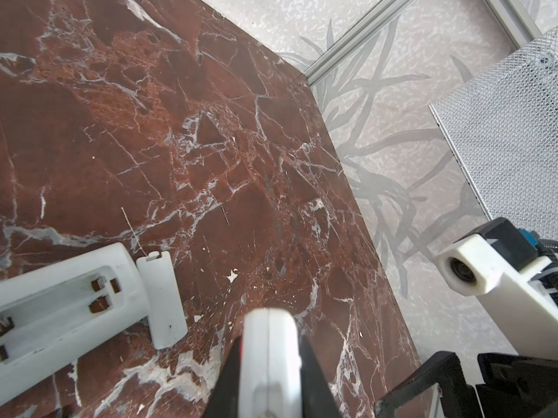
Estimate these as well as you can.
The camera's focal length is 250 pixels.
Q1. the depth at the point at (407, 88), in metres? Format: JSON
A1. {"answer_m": 0.579}

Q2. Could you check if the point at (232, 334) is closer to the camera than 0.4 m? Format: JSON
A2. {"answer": true}

